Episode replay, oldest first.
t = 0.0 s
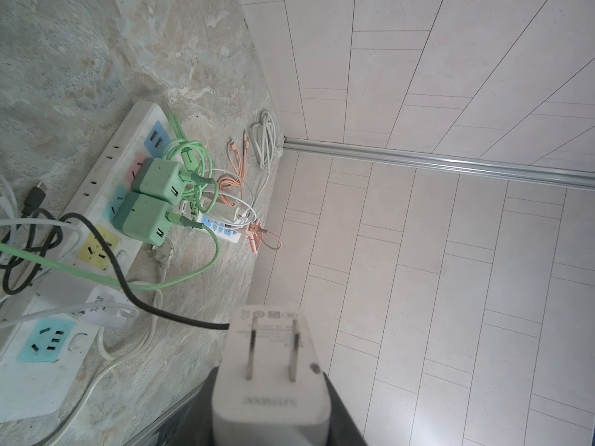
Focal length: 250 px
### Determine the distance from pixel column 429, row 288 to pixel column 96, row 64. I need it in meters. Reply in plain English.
Best guess: 0.896 metres.

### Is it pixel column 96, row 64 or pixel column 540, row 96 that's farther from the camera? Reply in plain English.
That would be pixel column 540, row 96.

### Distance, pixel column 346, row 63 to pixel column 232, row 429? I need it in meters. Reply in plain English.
About 0.656 metres.

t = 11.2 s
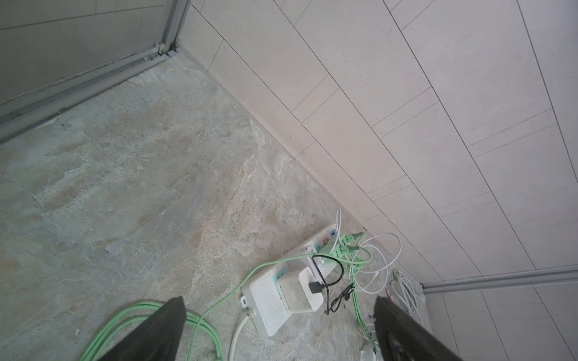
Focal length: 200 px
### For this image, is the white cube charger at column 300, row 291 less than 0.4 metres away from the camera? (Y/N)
Y

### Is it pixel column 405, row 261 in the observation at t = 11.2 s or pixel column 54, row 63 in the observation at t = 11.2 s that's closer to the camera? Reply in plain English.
Pixel column 54, row 63 in the observation at t = 11.2 s, I think.

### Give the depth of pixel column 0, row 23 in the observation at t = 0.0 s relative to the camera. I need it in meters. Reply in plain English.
That's 0.153 metres.

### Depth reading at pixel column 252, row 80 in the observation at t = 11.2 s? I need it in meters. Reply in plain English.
0.493 metres.

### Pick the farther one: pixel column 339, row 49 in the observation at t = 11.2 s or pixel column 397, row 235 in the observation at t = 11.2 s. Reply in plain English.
Pixel column 397, row 235 in the observation at t = 11.2 s is more distant.

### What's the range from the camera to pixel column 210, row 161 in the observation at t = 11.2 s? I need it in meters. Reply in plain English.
Somewhere near 0.382 metres.

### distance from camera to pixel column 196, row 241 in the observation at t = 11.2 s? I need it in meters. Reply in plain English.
0.308 metres from the camera.

